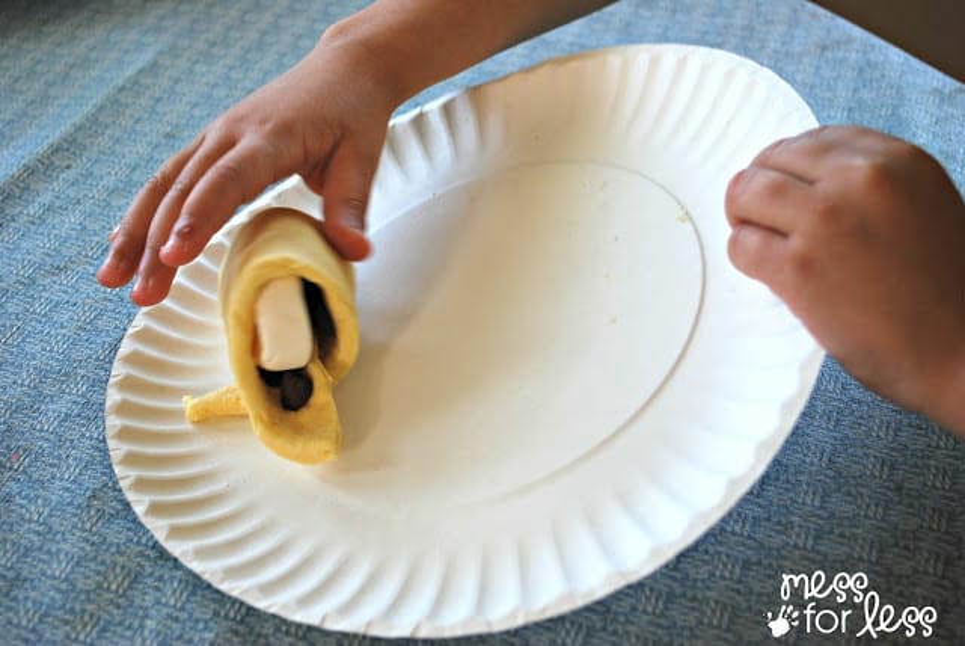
What is the longest measurement of the white paper plate (centimetres)? Roughly is fine.
=> That's around 22 centimeters.
How wide is the crescent roll dough at (332,338), for grasping purposes (centimetres)? Roughly is fine.
=> Just about 4 centimeters.
From the camera, how far is the white marshmallow (centimetres)? Roughly is fine.
=> 43 centimeters from the camera.
